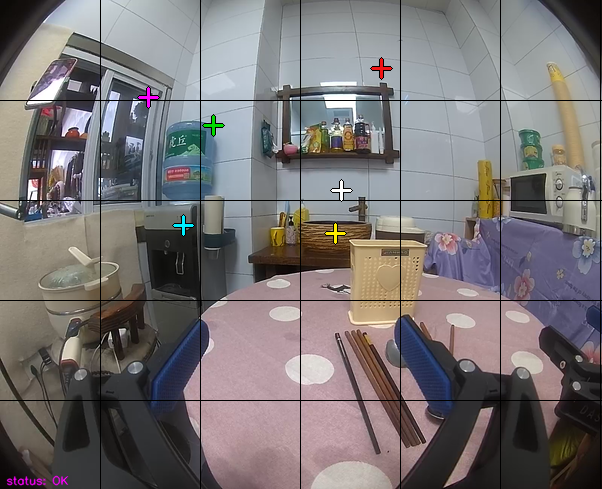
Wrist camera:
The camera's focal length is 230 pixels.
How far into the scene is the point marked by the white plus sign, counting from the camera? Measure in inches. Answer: 55.4 inches
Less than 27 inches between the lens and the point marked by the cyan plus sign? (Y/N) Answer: N
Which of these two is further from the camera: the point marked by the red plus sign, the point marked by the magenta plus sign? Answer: the point marked by the red plus sign
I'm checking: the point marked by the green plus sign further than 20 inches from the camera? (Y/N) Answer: Y
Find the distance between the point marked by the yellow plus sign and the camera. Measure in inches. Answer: 40.6 inches
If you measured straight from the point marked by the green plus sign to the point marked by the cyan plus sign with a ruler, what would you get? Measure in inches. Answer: 24.4 inches
